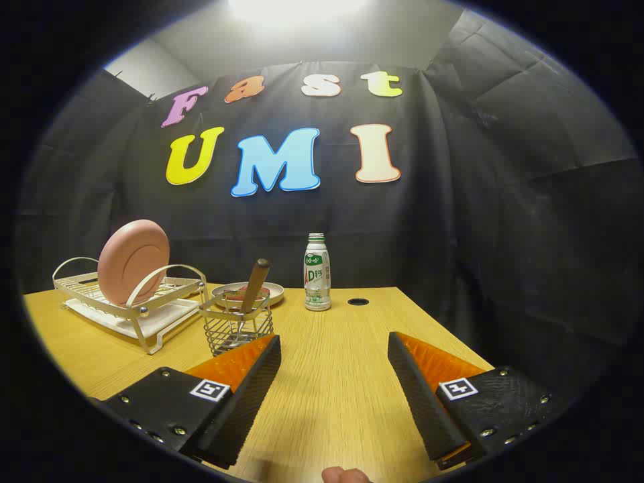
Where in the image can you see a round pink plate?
(133,260)

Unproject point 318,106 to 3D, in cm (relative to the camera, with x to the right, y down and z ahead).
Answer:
(-2.9, -65.7, 76.5)

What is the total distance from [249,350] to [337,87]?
110.6cm

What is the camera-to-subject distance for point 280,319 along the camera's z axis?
1.342 feet

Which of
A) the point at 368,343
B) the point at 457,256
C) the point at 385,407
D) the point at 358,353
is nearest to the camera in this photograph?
the point at 385,407

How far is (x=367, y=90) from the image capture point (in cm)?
75.4

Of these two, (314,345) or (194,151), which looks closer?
(314,345)

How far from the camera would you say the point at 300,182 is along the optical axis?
2.456 feet

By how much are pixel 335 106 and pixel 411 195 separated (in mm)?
534

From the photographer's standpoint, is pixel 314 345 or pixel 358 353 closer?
pixel 358 353

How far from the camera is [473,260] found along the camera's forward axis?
1.878 feet

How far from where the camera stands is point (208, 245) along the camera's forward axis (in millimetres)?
768

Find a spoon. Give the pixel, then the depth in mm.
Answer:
[253,287], 200 mm

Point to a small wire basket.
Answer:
[236,329]

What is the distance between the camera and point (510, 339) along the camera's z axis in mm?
348

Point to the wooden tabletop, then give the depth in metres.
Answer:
(332,376), 0.203 metres

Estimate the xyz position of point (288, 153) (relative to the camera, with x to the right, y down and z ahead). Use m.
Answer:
(-0.129, -0.379, 0.758)

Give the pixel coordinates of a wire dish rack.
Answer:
(133, 304)

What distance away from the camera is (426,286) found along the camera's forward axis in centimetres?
70.0

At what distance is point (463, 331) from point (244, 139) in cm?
116.6

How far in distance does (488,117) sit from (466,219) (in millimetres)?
420

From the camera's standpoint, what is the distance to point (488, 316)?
46.1cm
